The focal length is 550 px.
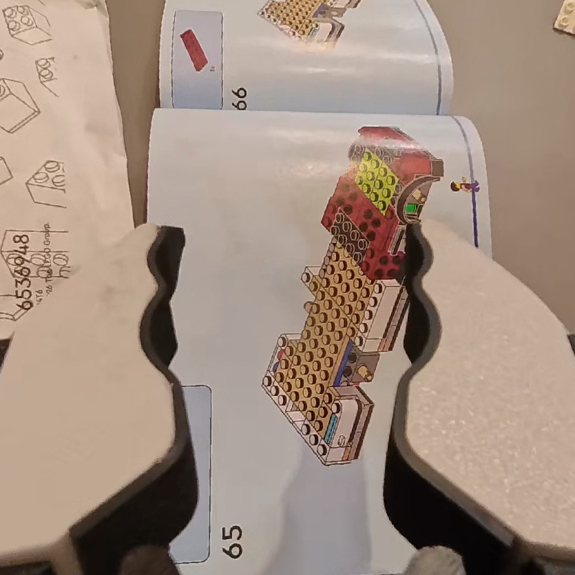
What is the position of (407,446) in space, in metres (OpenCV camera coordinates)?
(0.016, 0.021, 0.073)

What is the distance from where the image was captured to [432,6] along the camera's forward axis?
28.6 centimetres

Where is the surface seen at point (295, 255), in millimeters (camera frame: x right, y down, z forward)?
(3, -12, 200)

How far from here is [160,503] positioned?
0.072m

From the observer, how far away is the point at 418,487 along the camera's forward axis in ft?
0.231

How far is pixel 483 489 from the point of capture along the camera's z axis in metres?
0.068

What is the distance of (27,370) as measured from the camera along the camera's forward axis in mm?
85

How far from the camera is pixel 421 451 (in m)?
0.072

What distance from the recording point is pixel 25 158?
18.2 centimetres

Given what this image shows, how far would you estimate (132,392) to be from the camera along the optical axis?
81 mm

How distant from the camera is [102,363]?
8.6cm
